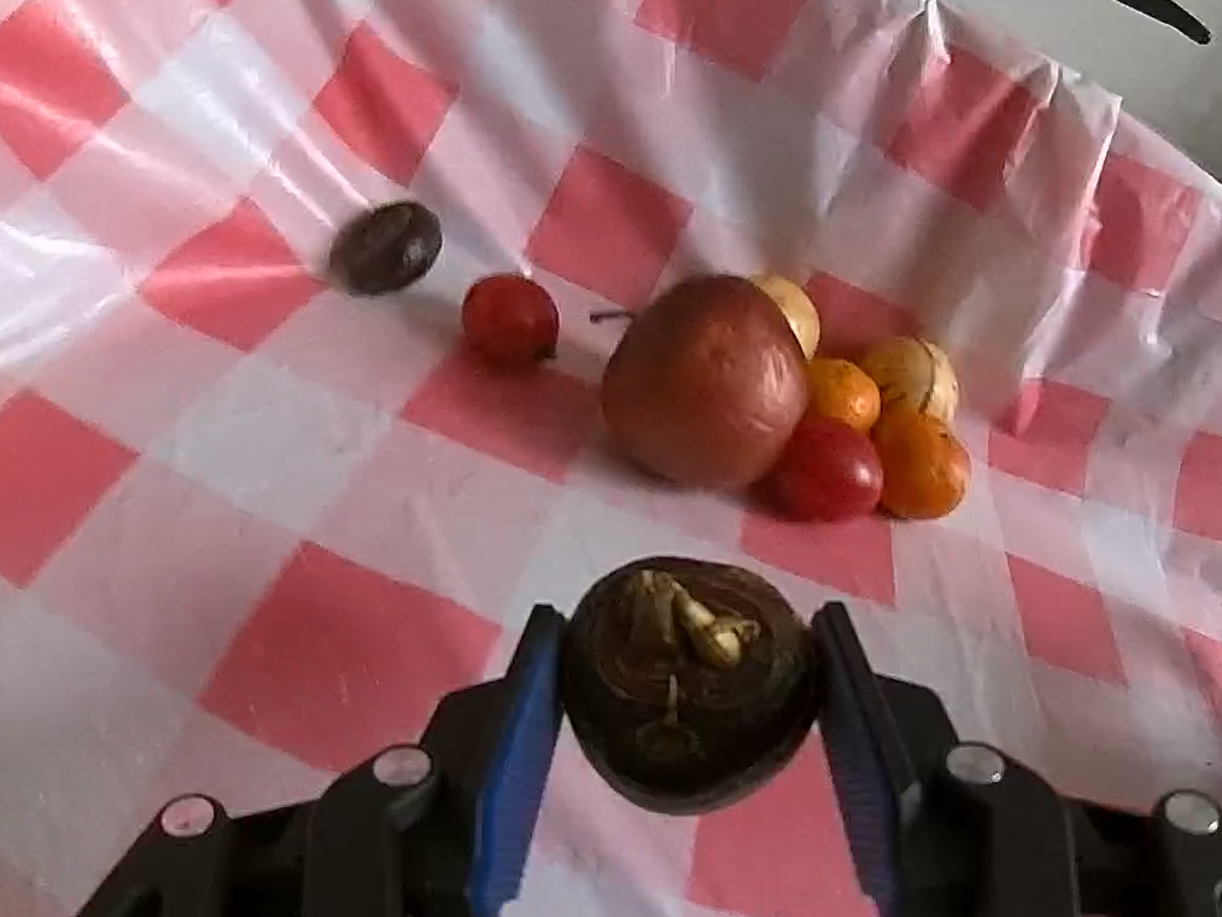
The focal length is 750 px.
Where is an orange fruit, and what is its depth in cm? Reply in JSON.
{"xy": [927, 468], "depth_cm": 25.7}
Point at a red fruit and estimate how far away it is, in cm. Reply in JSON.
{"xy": [512, 326], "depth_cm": 24.4}
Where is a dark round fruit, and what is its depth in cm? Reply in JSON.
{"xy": [391, 245], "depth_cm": 24.8}
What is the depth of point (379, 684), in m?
0.15
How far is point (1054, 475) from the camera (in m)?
0.33
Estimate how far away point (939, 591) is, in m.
0.25
